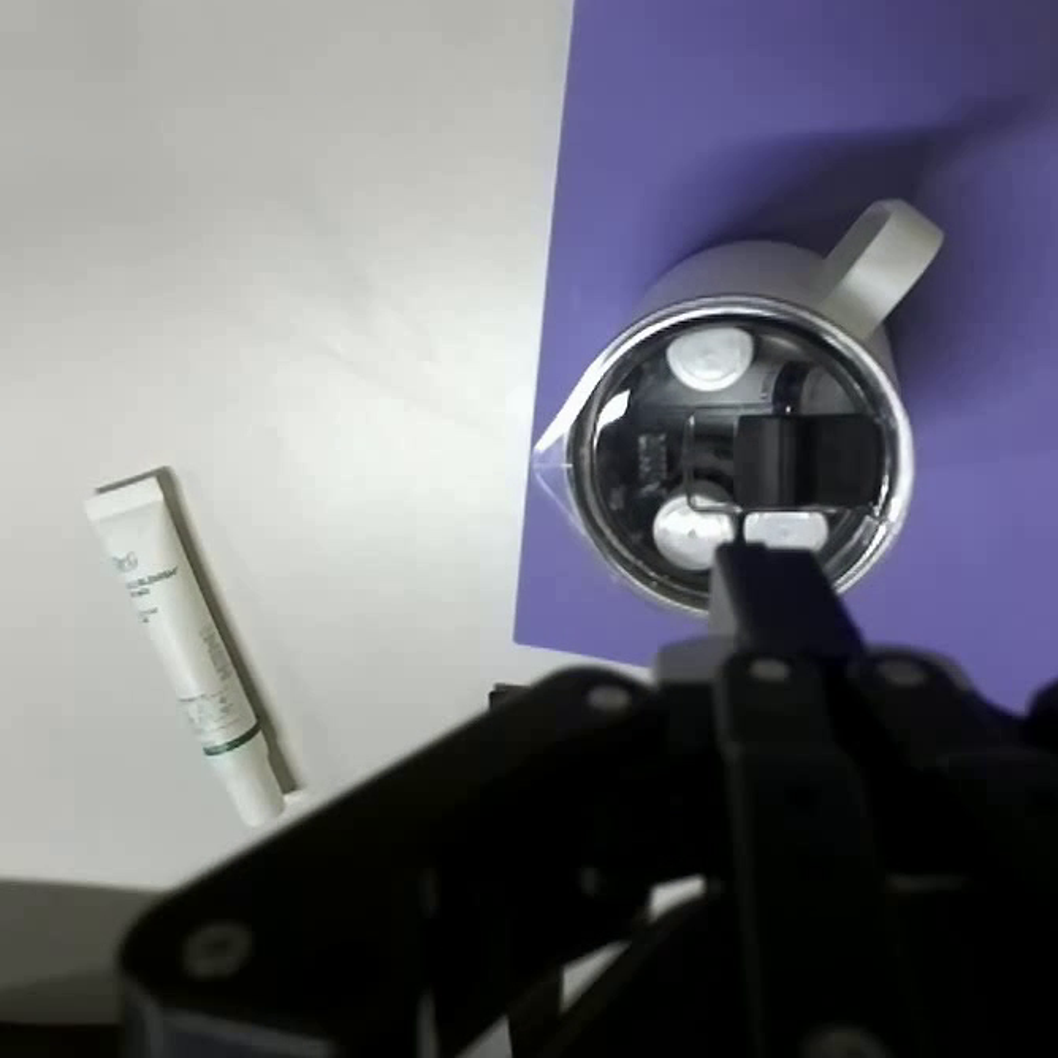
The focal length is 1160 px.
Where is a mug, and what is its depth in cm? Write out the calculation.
Pixel: (727, 434)
Edges: (580, 381), (906, 419)
Size in pixels = sqrt((906 - 580)^2 + (419 - 381)^2) = 328 px
True size ≈ 7.9 cm
Depth = focal length * true size / size in pixels = 1160 * 7.9 / 328 = 27.9 cm
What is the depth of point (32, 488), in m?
0.449
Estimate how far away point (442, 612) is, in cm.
43.1
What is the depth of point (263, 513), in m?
0.432
